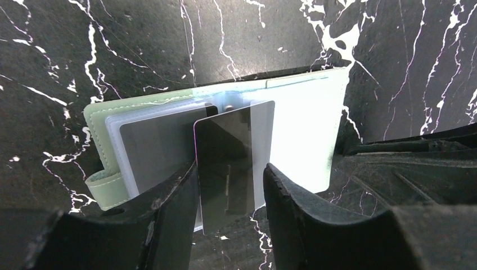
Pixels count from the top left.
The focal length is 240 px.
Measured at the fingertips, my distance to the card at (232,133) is 2.3 cm.
